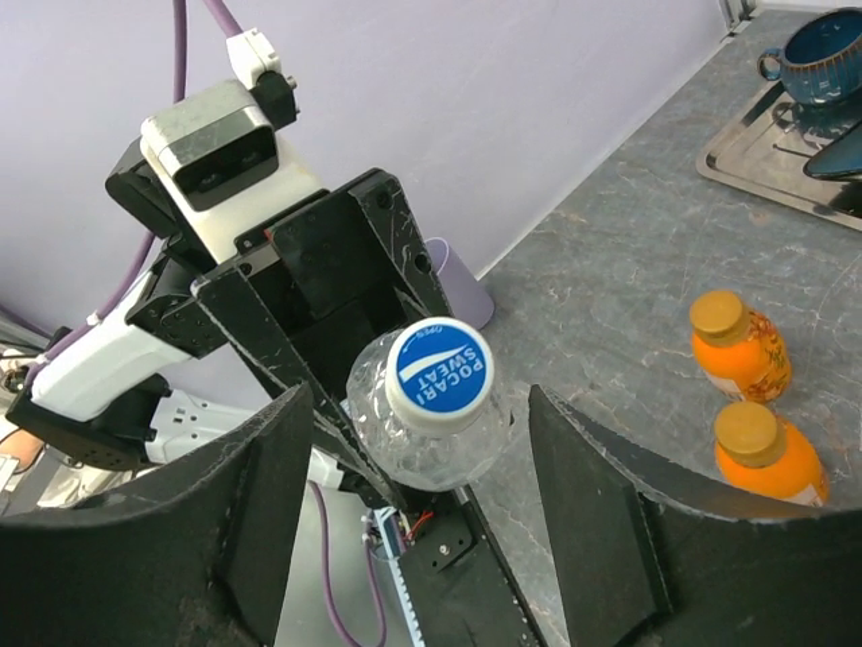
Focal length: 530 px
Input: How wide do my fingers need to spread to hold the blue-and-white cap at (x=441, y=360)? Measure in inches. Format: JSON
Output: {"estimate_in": 1.1}
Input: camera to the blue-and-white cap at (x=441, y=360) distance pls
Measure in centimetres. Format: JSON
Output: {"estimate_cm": 14.3}
